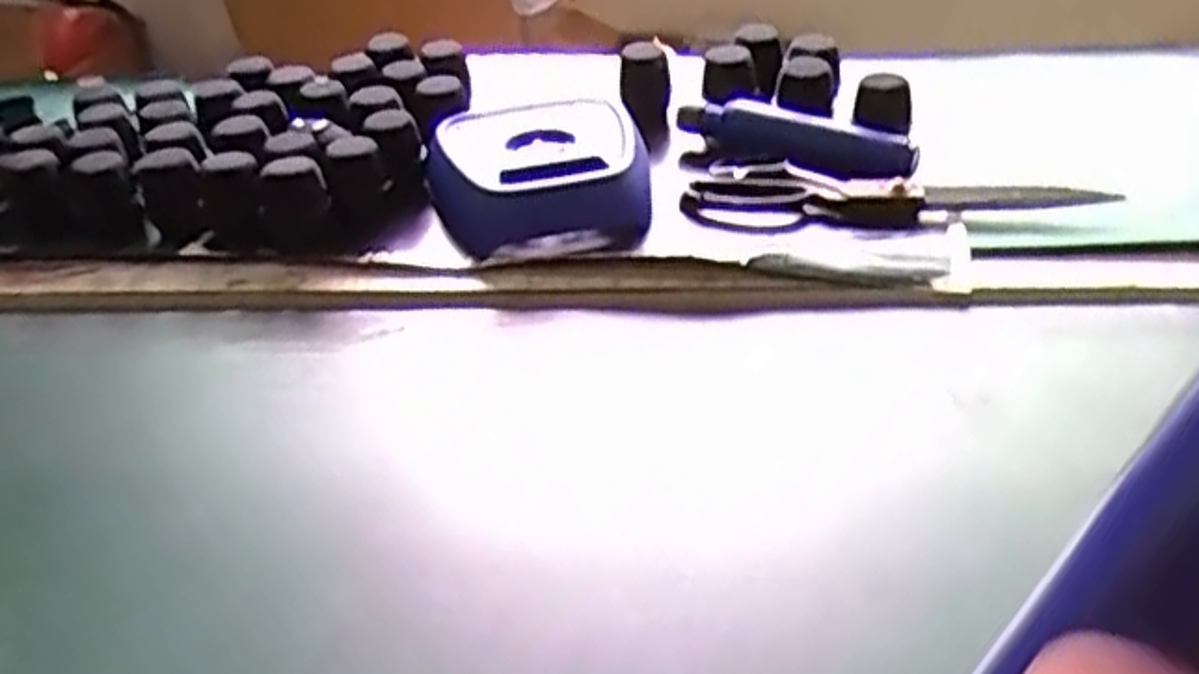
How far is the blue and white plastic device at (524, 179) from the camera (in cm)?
87.7
